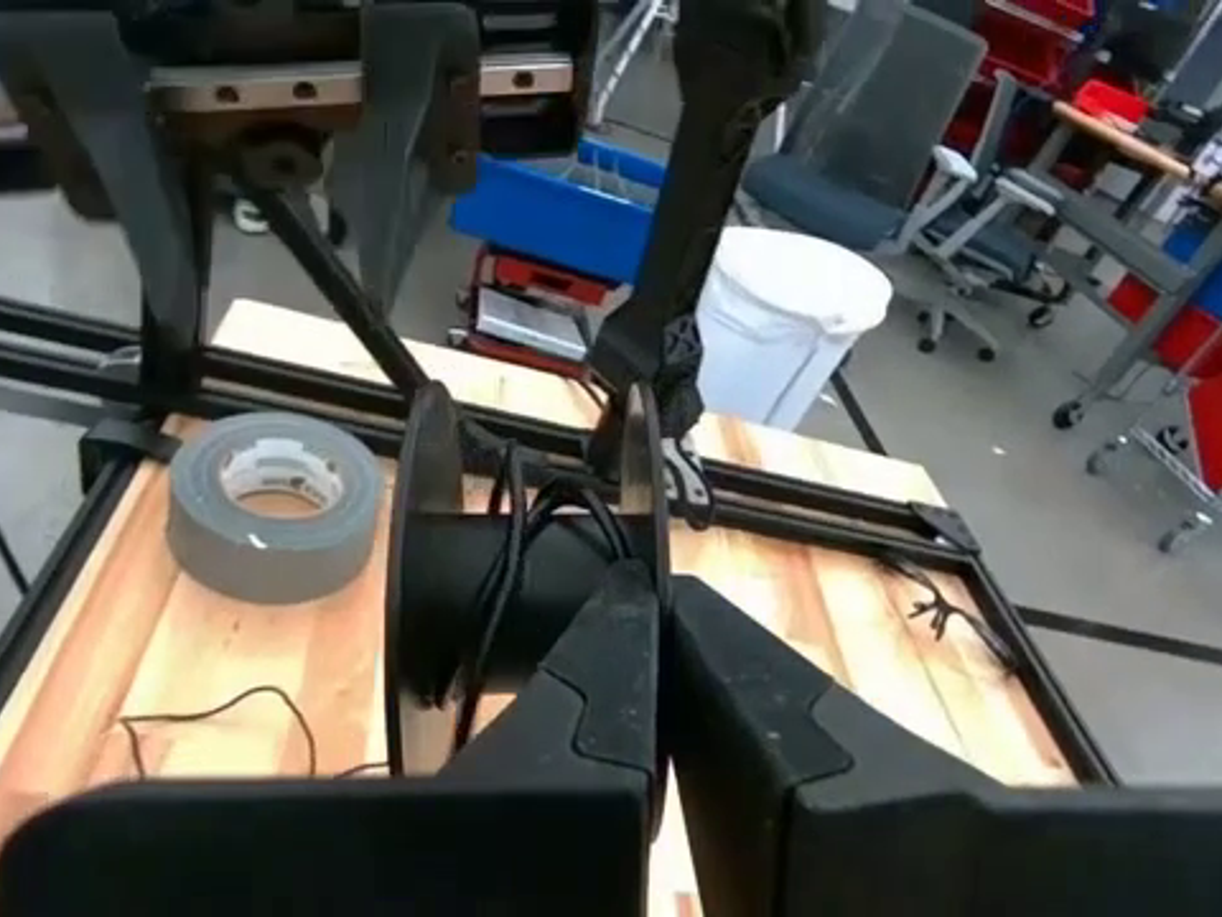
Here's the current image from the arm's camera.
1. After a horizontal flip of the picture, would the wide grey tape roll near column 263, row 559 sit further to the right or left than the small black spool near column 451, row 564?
right
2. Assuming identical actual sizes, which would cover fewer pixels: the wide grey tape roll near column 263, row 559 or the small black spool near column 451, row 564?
the wide grey tape roll
